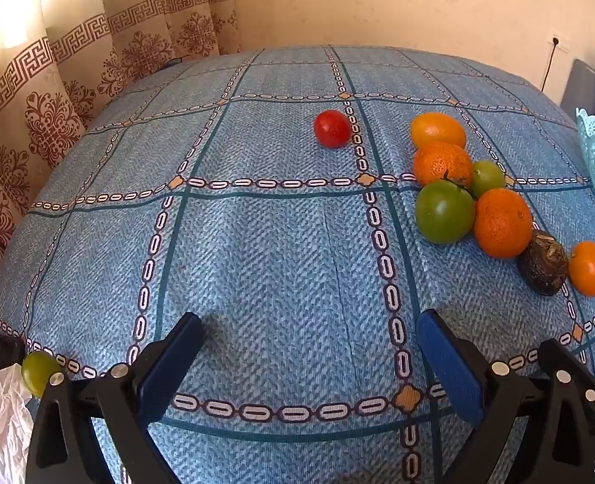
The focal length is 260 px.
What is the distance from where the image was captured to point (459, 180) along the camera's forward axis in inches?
4.68

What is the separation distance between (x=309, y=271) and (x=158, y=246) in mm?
87

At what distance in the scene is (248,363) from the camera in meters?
0.103

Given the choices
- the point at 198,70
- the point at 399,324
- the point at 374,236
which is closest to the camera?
the point at 399,324

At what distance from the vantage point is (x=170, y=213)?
0.492 ft

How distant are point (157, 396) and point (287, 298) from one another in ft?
0.239

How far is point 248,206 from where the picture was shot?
15.2 cm

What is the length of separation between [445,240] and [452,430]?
0.094 meters

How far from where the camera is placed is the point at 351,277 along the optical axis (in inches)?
4.90

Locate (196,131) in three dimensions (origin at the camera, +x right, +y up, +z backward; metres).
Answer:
(-0.092, 0.099, -0.210)

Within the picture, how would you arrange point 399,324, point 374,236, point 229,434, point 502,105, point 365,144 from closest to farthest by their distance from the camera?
1. point 229,434
2. point 399,324
3. point 374,236
4. point 365,144
5. point 502,105

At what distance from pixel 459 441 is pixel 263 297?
11.5cm

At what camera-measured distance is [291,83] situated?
256 millimetres

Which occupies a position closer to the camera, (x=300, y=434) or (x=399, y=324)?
(x=300, y=434)

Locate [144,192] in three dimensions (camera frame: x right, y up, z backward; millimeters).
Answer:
(-114, 36, -170)

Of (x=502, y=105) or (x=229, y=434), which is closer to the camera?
(x=229, y=434)

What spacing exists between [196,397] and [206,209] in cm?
10.7

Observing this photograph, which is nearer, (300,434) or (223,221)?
(300,434)

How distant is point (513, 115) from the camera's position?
0.210m

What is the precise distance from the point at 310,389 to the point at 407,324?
52 mm

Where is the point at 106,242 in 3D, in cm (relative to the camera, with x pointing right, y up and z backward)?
(-13.2, -0.1, -14.6)

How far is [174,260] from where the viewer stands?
0.435 ft

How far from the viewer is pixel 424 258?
126 mm
